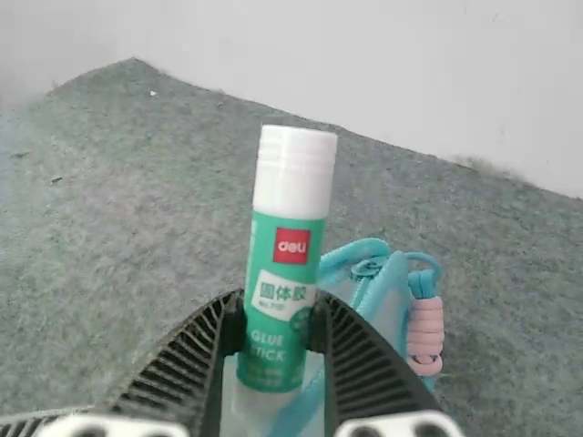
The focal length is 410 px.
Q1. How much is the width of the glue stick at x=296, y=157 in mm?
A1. About 21mm

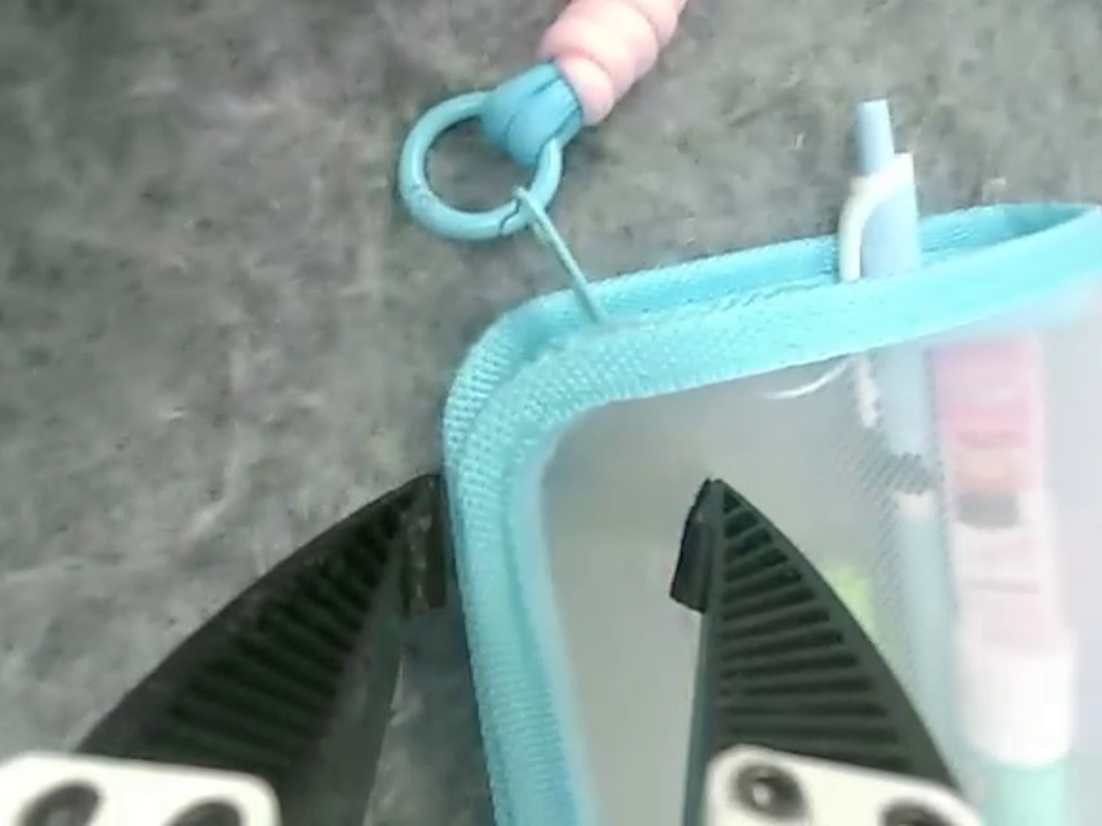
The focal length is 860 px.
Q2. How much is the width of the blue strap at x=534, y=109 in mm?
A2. About 14mm

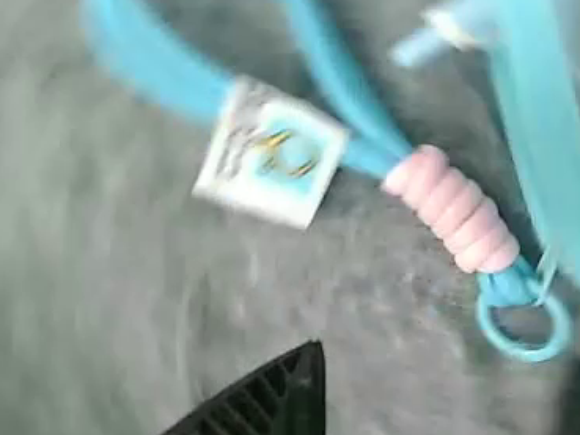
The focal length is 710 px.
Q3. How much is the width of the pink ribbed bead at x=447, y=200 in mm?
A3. About 15mm

